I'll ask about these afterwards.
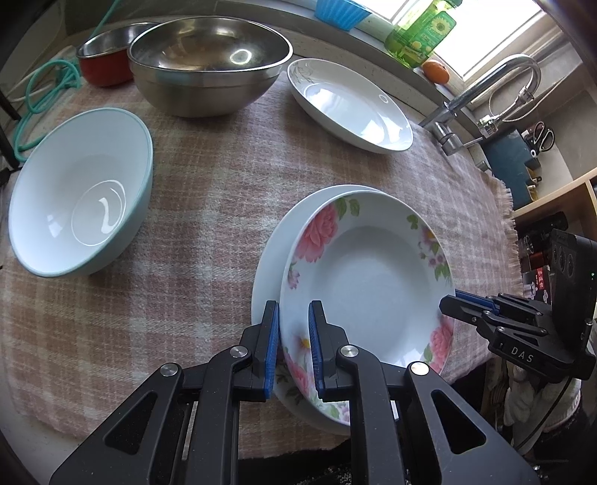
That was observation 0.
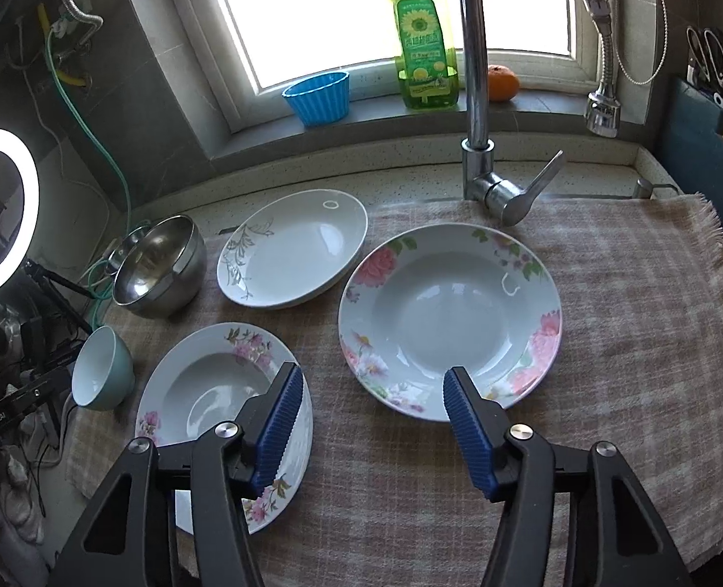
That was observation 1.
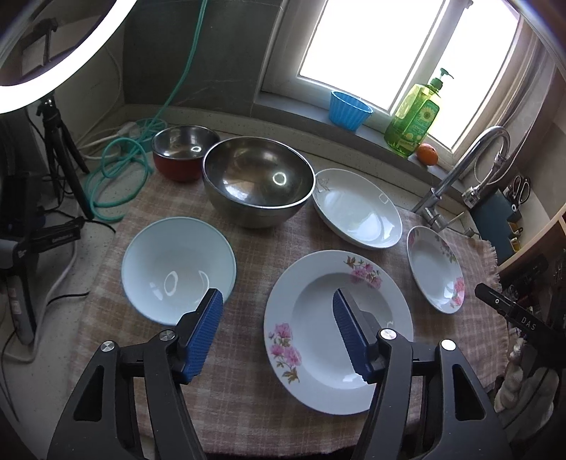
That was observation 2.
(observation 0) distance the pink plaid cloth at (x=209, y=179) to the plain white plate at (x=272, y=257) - 3 in.
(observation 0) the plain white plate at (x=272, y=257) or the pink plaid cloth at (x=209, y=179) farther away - The pink plaid cloth.
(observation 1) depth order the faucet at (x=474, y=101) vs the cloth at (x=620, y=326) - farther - The faucet.
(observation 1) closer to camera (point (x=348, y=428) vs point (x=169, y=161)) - Point (x=348, y=428).
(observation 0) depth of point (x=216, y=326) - 6 in.
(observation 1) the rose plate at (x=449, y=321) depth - 10 in.
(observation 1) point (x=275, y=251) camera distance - 14 in.
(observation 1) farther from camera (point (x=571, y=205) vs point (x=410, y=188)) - Point (x=410, y=188).
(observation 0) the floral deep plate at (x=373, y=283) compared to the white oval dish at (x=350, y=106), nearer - The floral deep plate.
